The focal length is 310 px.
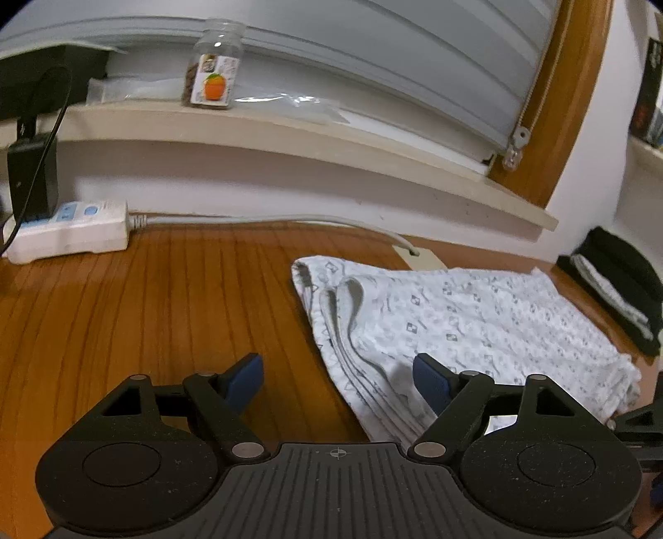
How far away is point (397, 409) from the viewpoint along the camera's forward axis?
16.0 cm

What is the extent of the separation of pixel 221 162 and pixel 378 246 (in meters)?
0.197

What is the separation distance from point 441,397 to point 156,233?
25.5 centimetres

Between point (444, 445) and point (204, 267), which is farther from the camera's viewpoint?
point (204, 267)

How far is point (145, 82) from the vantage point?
0.630 feet

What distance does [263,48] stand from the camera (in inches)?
9.96

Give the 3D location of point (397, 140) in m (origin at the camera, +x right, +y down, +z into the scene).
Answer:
(0.084, -0.208, 0.414)

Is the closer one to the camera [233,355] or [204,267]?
[233,355]

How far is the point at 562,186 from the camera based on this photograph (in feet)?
1.661

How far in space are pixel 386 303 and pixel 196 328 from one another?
0.132 meters

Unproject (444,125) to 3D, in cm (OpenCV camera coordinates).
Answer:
(16.3, -24.6, 42.2)

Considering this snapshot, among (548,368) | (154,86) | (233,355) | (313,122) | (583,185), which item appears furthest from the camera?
(583,185)

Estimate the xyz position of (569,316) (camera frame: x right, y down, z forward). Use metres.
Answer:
(0.328, 0.048, 0.354)

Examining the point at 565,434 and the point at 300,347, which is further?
the point at 300,347

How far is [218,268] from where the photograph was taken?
231mm

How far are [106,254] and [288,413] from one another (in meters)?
0.187

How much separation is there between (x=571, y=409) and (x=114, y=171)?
13.69 inches

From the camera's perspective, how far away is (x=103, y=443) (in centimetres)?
4.9

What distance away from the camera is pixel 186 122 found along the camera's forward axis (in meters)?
0.197

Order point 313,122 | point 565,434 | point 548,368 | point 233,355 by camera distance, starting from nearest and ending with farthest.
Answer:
1. point 565,434
2. point 233,355
3. point 548,368
4. point 313,122

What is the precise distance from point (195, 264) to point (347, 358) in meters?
0.139

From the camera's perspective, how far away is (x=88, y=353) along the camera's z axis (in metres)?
0.128

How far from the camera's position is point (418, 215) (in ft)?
1.327
